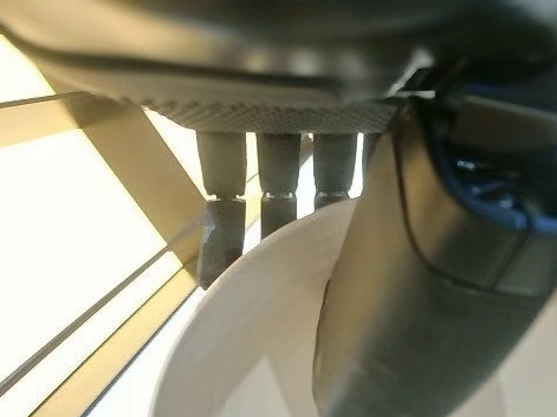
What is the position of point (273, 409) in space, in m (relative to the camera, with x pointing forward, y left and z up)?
(0.134, 0.002, -0.076)

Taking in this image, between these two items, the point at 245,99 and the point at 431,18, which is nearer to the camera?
the point at 431,18

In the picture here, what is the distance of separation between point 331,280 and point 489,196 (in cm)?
5.2

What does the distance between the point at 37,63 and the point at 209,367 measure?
9.5cm

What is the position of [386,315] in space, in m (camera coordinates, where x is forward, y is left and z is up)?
(0.063, -0.020, -0.020)

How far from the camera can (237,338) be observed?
0.12 metres

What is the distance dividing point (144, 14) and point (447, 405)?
0.294 ft

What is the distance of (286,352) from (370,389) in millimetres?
60

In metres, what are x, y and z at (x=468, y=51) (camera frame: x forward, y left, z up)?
(0.050, -0.027, 0.022)

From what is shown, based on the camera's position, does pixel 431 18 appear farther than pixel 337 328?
No

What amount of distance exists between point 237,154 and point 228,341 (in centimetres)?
6.2

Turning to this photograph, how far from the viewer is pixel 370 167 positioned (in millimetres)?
69

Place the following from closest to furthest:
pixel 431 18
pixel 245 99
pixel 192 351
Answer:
pixel 431 18
pixel 245 99
pixel 192 351

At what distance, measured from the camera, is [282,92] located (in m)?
0.06

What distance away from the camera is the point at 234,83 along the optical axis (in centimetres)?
6.2

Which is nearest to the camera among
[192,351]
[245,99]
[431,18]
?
[431,18]

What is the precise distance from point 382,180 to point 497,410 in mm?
131

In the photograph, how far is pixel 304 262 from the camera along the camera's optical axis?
117mm

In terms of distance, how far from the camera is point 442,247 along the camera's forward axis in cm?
5.1

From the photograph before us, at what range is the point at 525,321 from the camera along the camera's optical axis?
5.6 centimetres

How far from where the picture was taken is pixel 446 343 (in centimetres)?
5.9

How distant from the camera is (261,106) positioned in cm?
7.4

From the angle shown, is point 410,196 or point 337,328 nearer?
point 410,196
